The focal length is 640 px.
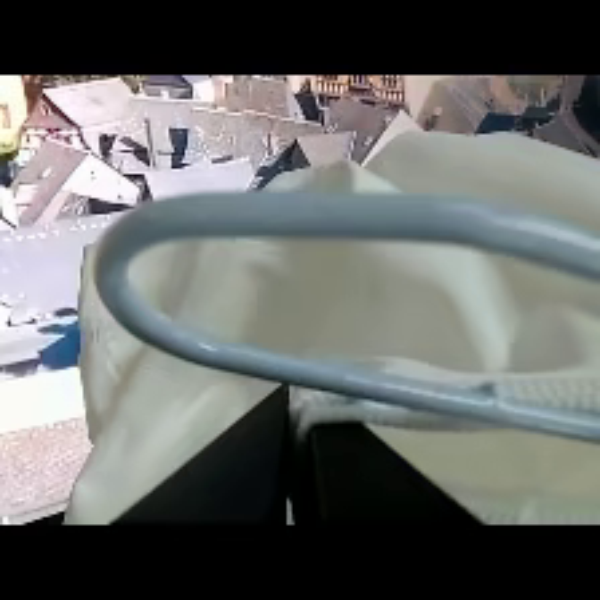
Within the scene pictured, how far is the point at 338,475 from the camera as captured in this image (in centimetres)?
7.6

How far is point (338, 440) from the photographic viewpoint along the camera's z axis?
0.086 metres
